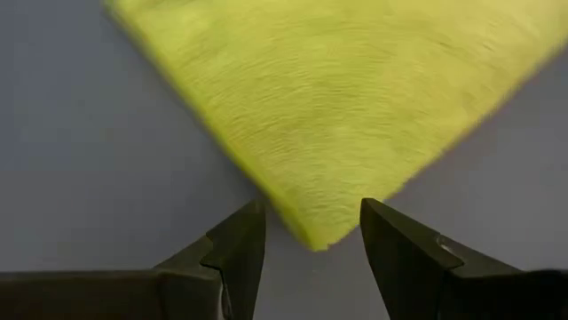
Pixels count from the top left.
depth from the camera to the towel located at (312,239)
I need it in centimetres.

12.9

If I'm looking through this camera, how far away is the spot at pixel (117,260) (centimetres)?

11.4

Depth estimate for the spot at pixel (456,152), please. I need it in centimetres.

16.4

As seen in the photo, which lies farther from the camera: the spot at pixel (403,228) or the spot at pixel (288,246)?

spot at pixel (288,246)

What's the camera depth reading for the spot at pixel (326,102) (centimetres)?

13.4

